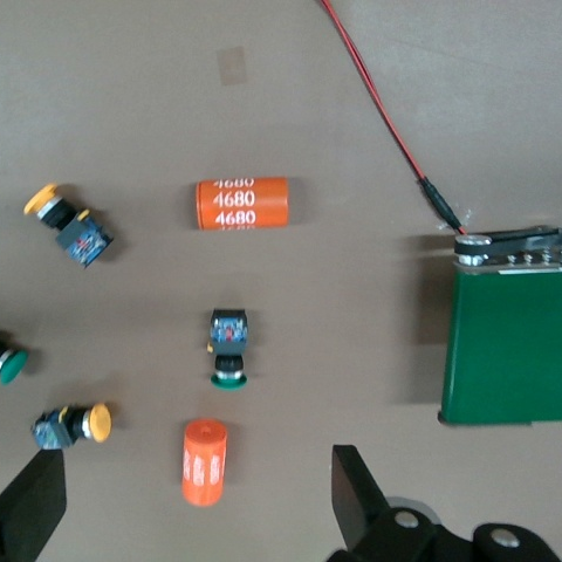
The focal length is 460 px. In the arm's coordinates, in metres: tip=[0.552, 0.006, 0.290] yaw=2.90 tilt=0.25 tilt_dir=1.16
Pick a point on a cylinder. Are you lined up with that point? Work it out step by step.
Cylinder: at (204, 463)
Spot straight below the gripper: (231, 249)
Offset right in the picture ~ -0.032 m
Offset up in the picture ~ -0.219 m
Picture right, in the arm's axes = (cos(yaw), sin(yaw)) = (cos(2.90), sin(2.90)) = (-0.971, 0.239)
Picture up, in the arm's axes = (-sin(yaw), cos(yaw)) = (-0.239, -0.971)
Move = offset right * picture right + offset up * picture up = -0.032 * (-0.971, 0.239) + (-0.219) * (-0.239, -0.971) = (0.083, 0.205) m
Target = tip + move = (0.552, 0.006) + (0.083, 0.205) = (0.635, 0.211) m
Length of the move = sqrt(0.083**2 + 0.205**2) = 0.221 m
Lined up (within 0.02 m)? 0.221 >= 0.02, so no
